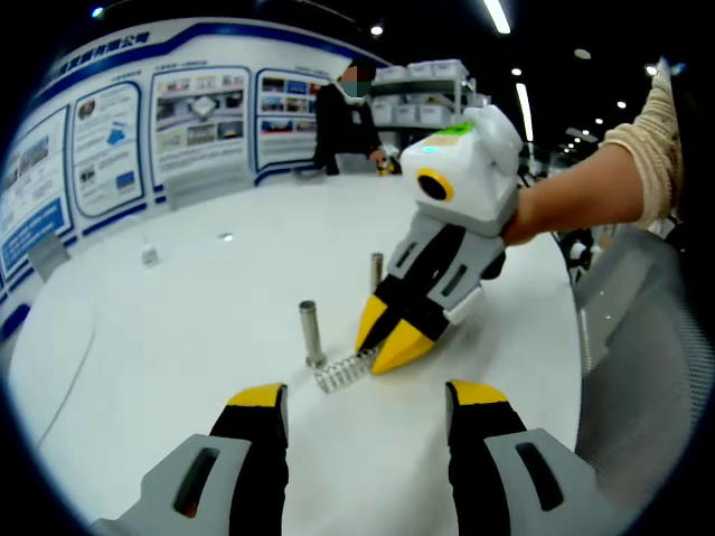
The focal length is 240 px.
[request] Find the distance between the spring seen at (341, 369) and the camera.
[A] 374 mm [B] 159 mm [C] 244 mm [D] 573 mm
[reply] [B] 159 mm
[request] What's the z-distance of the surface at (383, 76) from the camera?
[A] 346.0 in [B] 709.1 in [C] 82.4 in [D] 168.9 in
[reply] [C] 82.4 in
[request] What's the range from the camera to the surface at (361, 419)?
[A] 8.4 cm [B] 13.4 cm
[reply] [B] 13.4 cm
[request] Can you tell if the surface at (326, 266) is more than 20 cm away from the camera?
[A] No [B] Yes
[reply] [B] Yes
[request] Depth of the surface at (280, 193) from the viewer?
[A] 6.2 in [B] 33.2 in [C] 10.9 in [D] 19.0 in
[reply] [B] 33.2 in
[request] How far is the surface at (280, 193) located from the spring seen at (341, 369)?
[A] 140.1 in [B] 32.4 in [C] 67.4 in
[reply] [B] 32.4 in
